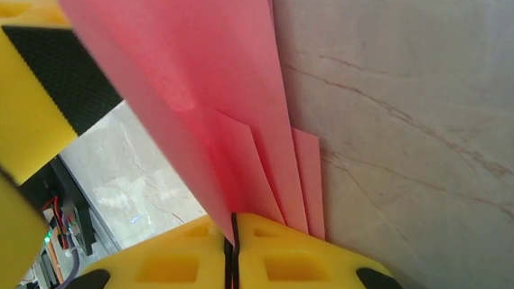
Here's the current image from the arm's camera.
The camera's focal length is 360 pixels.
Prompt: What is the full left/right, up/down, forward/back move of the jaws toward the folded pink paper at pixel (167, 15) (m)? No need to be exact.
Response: left by 0.01, then up by 0.05, then forward by 0.01

